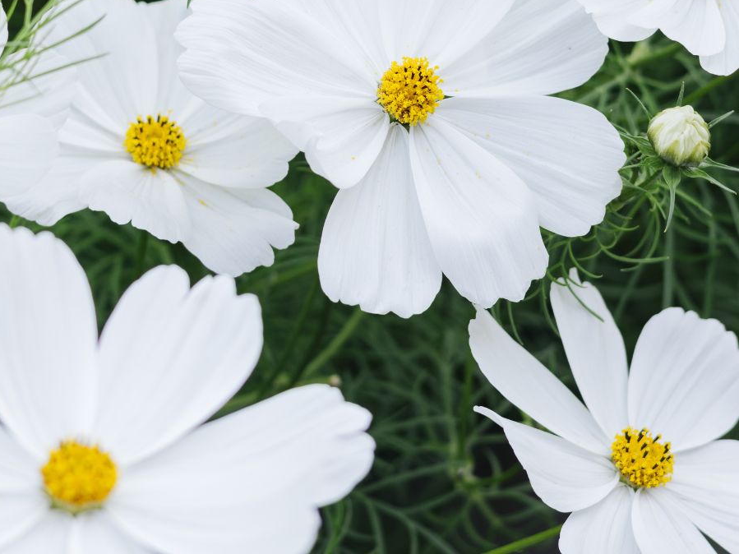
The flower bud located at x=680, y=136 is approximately 1.0 cm in width.
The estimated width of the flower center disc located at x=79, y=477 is 1.1 cm.
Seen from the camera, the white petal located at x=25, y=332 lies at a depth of 28.7 cm.
